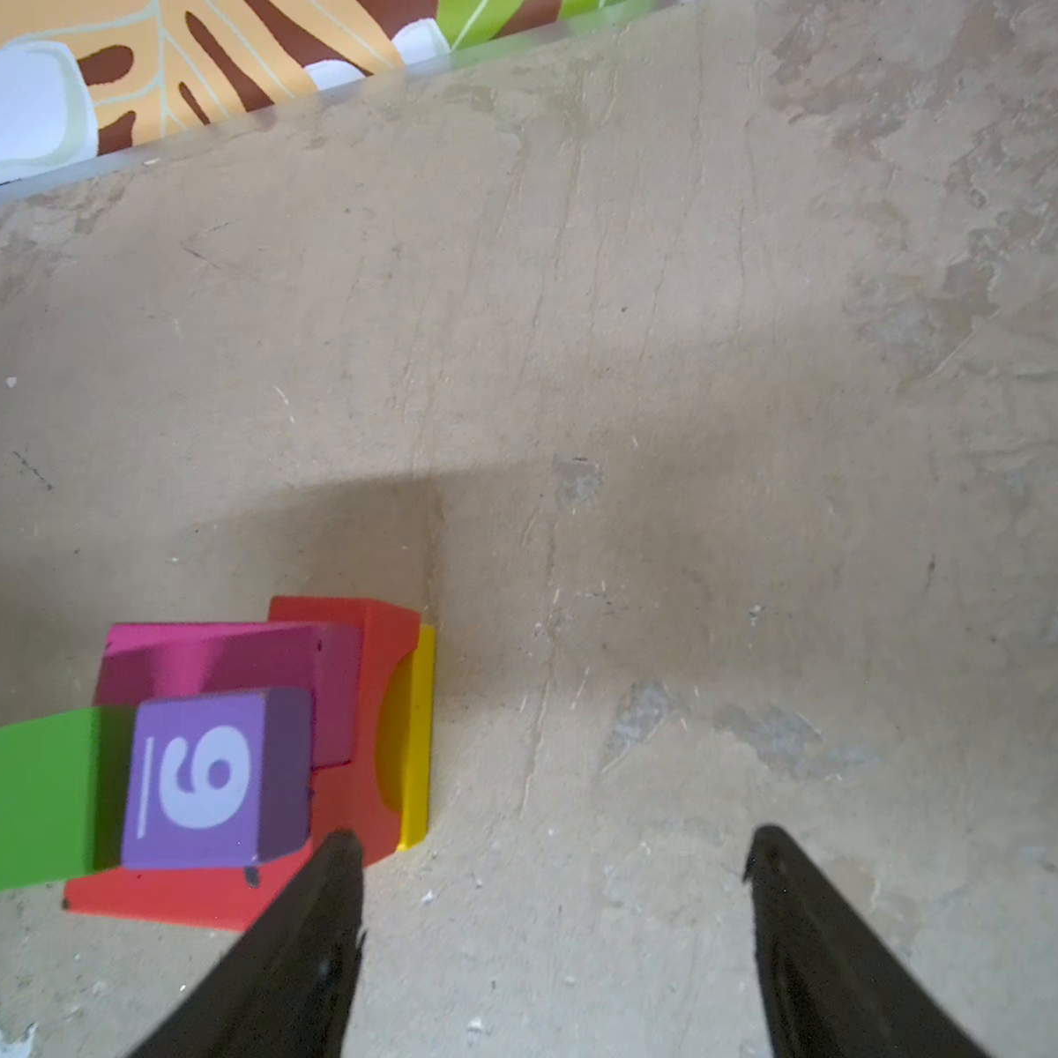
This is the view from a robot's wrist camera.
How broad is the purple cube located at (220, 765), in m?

0.034 meters

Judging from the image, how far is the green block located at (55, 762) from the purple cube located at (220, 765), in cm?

4.0 centimeters

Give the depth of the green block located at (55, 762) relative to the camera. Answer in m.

0.122 meters

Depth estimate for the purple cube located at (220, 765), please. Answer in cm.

11.2 centimeters

